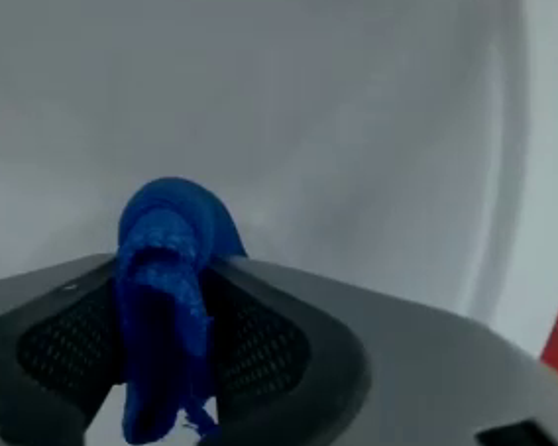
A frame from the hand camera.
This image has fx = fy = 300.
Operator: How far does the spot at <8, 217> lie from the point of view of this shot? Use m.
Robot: Its depth is about 0.154 m.
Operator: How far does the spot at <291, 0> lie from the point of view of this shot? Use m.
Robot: Its depth is about 0.166 m.
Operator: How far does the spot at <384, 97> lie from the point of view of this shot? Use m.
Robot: Its depth is about 0.205 m.
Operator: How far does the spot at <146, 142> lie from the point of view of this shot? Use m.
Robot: Its depth is about 0.171 m.
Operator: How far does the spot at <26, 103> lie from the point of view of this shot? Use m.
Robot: Its depth is about 0.133 m.
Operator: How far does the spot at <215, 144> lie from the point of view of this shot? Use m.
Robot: Its depth is about 0.185 m.
